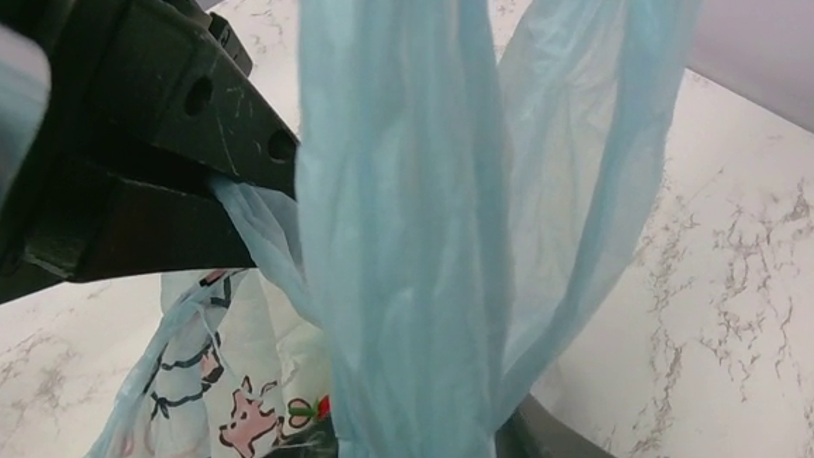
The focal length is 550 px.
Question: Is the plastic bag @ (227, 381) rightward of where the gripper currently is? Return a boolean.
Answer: false

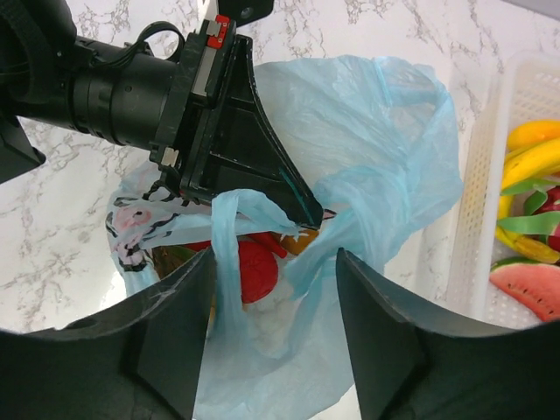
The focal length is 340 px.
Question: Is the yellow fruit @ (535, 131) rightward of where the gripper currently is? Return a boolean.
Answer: true

